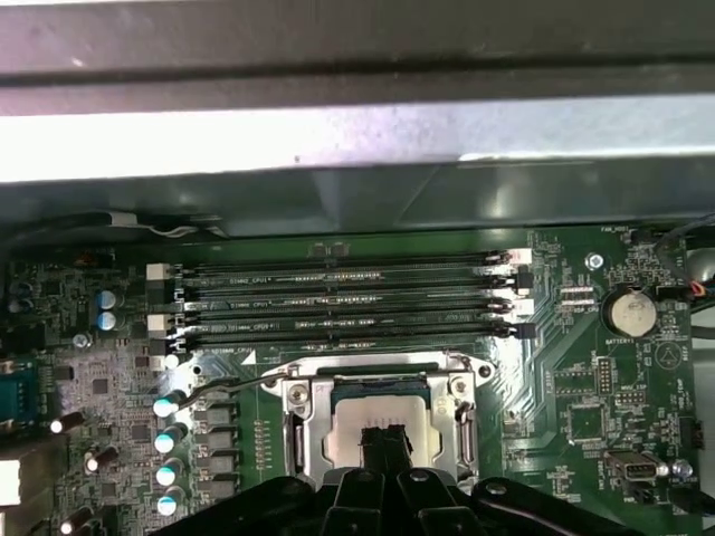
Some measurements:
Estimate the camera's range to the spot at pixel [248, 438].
19.4 cm
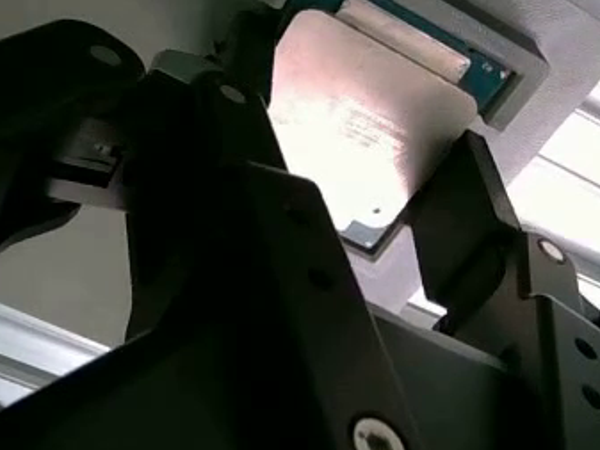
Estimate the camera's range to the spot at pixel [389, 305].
19.4 cm
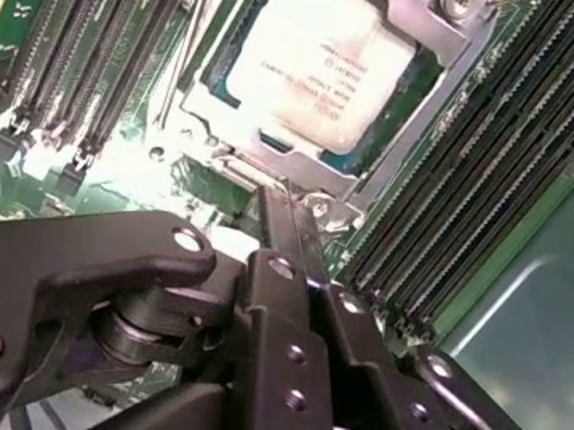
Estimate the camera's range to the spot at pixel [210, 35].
18.5 cm
